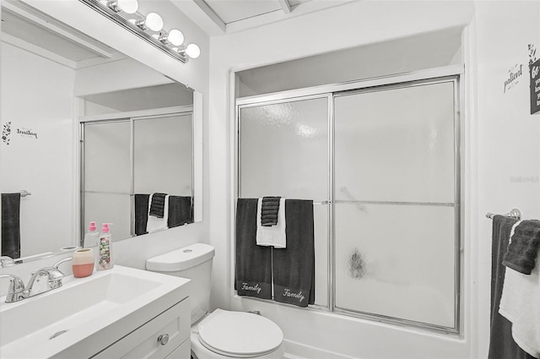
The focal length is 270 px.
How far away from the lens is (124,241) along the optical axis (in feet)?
4.69

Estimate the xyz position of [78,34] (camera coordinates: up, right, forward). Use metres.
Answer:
(0.66, -0.87, 1.24)

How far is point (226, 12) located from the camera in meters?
1.90

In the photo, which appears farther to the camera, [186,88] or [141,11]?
[186,88]

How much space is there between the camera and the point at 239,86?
2201mm

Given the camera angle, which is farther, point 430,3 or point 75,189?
point 430,3

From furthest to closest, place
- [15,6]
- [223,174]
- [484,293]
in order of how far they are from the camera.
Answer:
[223,174]
[484,293]
[15,6]

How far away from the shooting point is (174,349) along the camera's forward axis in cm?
108

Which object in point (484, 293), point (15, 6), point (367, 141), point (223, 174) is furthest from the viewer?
point (223, 174)

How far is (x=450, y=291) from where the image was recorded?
153cm

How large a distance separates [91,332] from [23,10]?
1.21m

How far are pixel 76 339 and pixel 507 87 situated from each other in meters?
1.65

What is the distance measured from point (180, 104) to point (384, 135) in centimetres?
135

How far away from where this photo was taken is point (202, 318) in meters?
1.70

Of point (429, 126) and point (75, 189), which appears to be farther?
point (429, 126)

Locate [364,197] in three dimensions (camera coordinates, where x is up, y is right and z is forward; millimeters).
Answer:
(-114, 610, 1733)

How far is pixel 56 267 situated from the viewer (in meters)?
1.08

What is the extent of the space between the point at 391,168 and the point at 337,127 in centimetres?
42

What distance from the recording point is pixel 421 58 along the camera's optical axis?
78.4 inches

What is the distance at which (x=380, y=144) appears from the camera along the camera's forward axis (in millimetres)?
1695

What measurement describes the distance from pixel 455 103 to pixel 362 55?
0.87m

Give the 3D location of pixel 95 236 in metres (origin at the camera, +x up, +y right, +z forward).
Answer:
(-0.27, -0.83, 1.28)

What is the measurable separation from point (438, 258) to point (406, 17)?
141 centimetres
